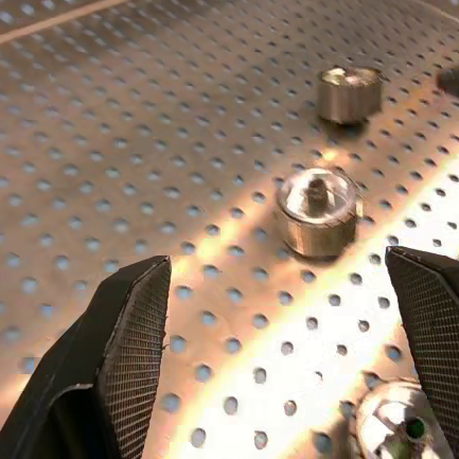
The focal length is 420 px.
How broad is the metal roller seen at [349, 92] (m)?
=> 0.043 m.
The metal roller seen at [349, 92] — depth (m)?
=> 0.282 m.
